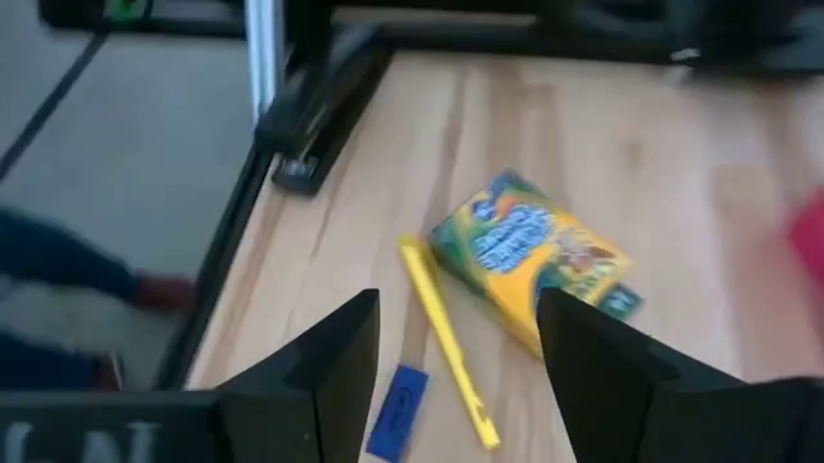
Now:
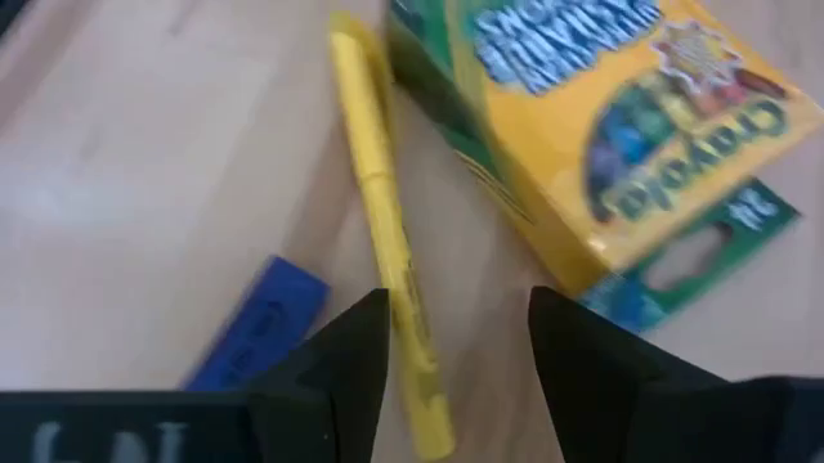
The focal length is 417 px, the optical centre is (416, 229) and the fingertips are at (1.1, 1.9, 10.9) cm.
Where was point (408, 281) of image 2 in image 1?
[463, 365]
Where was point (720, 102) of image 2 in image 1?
[585, 264]
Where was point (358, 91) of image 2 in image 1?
[423, 275]
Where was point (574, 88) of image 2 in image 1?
[522, 267]
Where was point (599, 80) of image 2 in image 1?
[533, 262]
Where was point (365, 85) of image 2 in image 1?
[425, 271]
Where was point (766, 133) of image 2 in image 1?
[609, 274]
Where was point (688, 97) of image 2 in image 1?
[571, 264]
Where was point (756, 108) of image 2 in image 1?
[603, 264]
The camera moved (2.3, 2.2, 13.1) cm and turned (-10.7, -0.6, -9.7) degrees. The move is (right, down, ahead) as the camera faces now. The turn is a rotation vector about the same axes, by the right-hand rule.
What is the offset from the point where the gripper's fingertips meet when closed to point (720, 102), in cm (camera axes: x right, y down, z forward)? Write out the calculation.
In image 1: (585, 264)
Lens distortion: small
Corrected for the turn = (585, 264) rotated by (10.7, 0.6, 9.7) degrees = (588, 215)
Disparity in x = 588 − 720 = -132 px
Pixels from centre = 588 − 416 = 172 px
Depth = (focal length × move right − pixels from centre × move ahead) ÷ disparity = (417 × 2.3 − 172 × 13.1) ÷ (-132) = (959.1 − 2253.2) ÷ (-132) = -1294.1 ÷ (-132) = 9.8 cm
Right of the camera = (x − centre x) × depth ÷ focal length = (720 − 416) × 9.8 ÷ 417 = 7.1 cm
Down from the camera = (y − centre y) × depth ÷ focal length = (102 − 229) × 9.8 ÷ 417 = -3.0 cm
Offset = (right, down, depth) − fingertips = (7.1, -3.0, 9.8) − (1.1, 1.9, 10.9) = (6.0, -4.9, -1.1) cm
Would the fingertips close on that exact spot? no
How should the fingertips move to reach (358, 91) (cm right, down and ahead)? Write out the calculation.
In image 1: (423, 275)
Lens distortion: small
Corrected for the turn = (423, 275) rotated by (10.7, 0.6, 9.7) degrees = (426, 198)
Disparity in y = 198 − 91 = 107 px
Pixels from centre = 198 − 229 = -31 px
Depth = (focal length × move down − pixels from centre × move ahead) ÷ disparity = (417 × 2.2 − (-31) × 13.1) ÷ 107 = (917.4 − (-406.1)) ÷ 107 = 1323.5 ÷ 107 = 12.4 cm
Right of the camera = (x − centre x) × depth ÷ focal length = (358 − 416) × 12.4 ÷ 417 = -1.7 cm
Down from the camera = (y − centre y) × depth ÷ focal length = (91 − 229) × 12.4 ÷ 417 = -4.1 cm
Offset = (right, down, depth) − fingertips = (-1.7, -4.1, 12.4) − (1.1, 1.9, 10.9) = (-2.8, -6.0, 1.5) cm
Would the fingertips close on that exact spot? no
